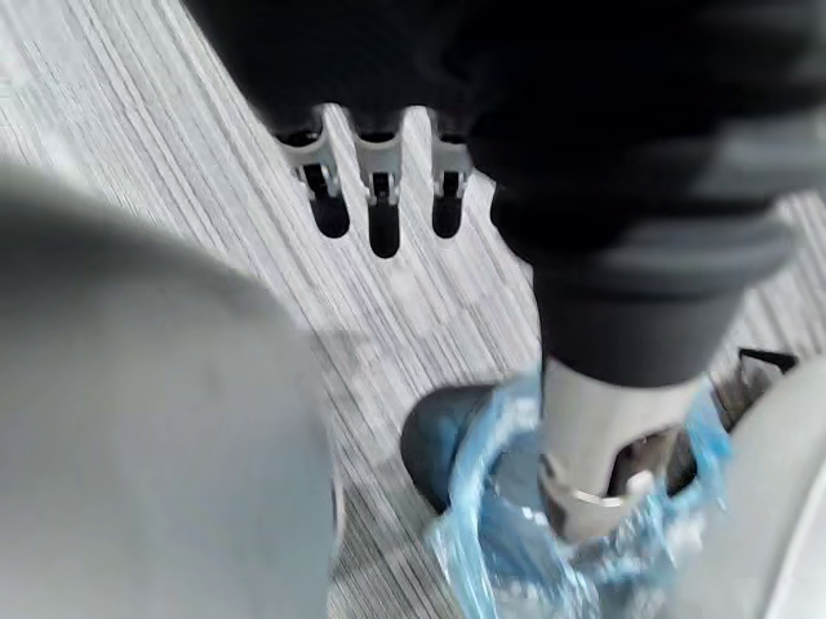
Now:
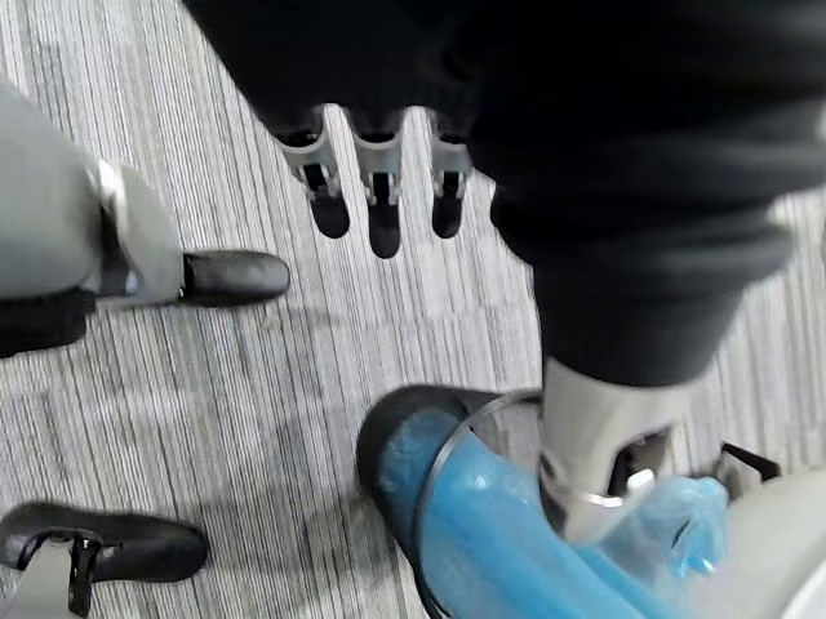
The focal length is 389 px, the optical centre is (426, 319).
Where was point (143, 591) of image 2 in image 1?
out of view
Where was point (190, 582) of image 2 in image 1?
out of view
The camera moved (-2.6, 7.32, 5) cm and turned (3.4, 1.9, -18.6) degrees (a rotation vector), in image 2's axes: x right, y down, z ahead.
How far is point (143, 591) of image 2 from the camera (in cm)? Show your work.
In image 1: out of view, so can't triangulate
Depth ≈ 45.0 cm
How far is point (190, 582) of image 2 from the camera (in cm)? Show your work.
In image 1: out of view, so can't triangulate
Depth ≈ 46.8 cm
